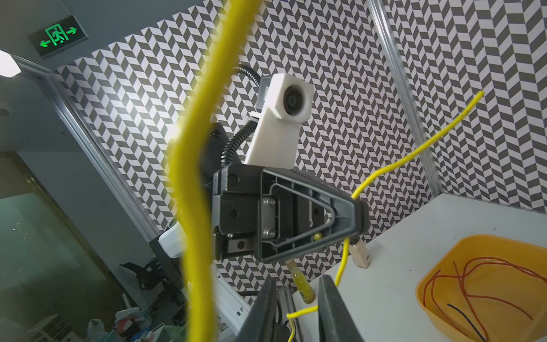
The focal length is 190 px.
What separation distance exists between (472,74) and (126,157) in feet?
3.470

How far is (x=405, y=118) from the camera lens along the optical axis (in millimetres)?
754

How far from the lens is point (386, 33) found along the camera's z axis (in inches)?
27.09

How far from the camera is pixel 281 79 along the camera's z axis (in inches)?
6.84

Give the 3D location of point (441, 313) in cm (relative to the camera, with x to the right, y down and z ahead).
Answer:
(33.2, 28.1, 41.3)

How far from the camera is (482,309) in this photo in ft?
1.293

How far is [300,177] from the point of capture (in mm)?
149

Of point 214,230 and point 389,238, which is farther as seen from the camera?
point 389,238

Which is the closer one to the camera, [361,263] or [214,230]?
[214,230]

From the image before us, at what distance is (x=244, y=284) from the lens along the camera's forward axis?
73.6 centimetres

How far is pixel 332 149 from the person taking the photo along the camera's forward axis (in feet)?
2.386

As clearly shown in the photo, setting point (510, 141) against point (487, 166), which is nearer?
point (510, 141)

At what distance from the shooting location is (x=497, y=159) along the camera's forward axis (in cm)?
57.5

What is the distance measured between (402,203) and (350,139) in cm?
32.8

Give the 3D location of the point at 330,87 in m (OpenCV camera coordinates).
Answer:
(0.153, -0.308, 0.699)

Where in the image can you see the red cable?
(473, 260)

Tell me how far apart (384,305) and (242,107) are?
27.31 inches

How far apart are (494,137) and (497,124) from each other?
4.1 centimetres
